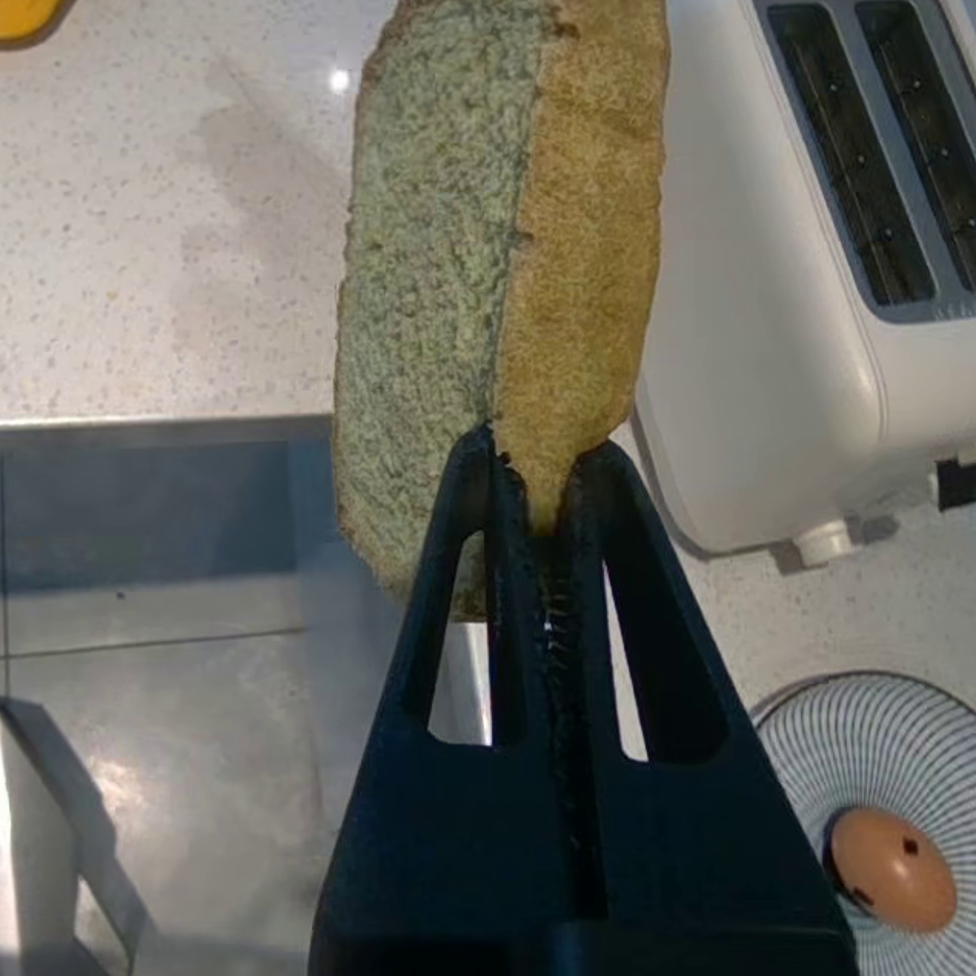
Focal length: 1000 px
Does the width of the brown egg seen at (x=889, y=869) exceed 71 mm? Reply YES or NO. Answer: NO
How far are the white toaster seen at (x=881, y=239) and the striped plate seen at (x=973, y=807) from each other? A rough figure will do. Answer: about 287 mm
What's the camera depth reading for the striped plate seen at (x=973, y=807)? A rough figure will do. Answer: about 477 mm
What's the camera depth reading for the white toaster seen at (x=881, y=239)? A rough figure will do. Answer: about 362 mm
